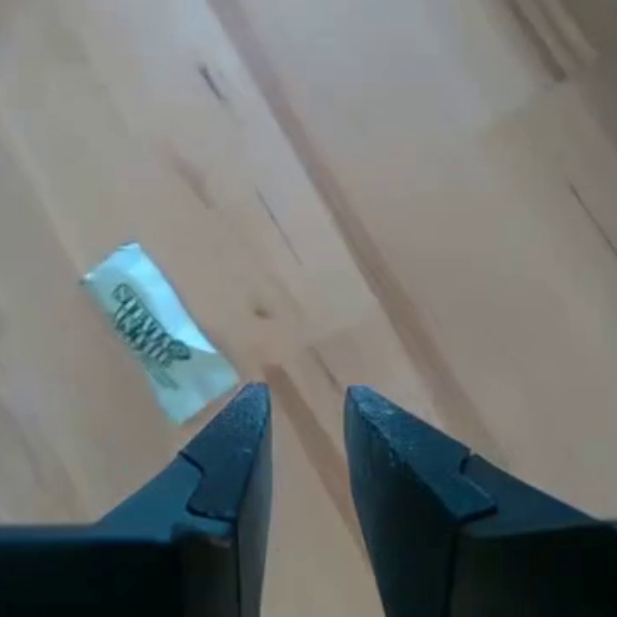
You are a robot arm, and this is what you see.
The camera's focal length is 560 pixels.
### Say whether the single sachet seen at column 153, row 350 is less than 6.2 inches from the pincer tips. Answer yes or no.
Yes

